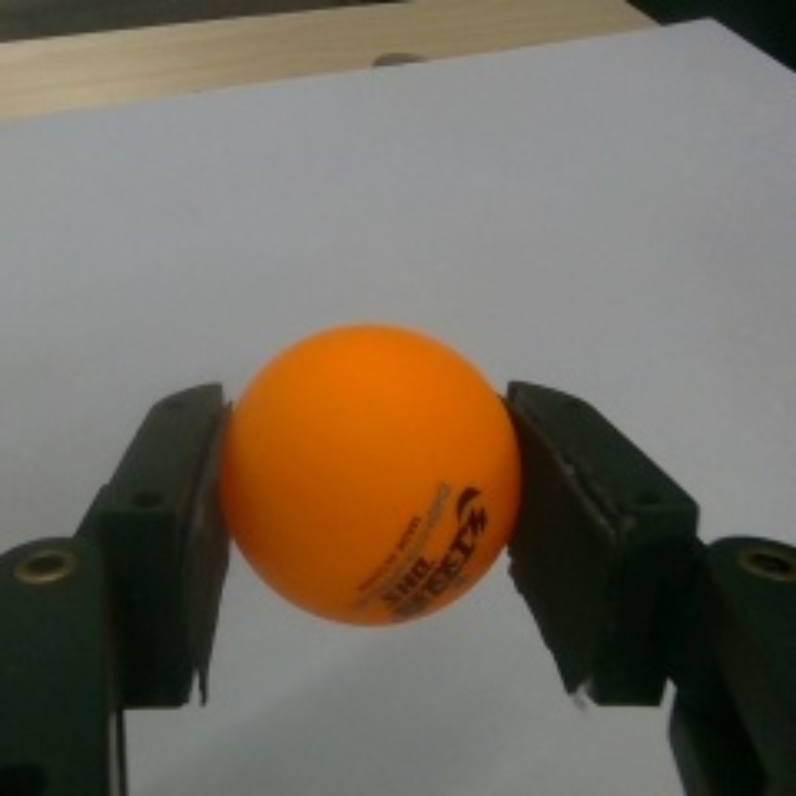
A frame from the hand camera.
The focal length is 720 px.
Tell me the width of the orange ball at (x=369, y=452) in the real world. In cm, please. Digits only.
3.3
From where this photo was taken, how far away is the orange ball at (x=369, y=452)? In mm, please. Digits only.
69
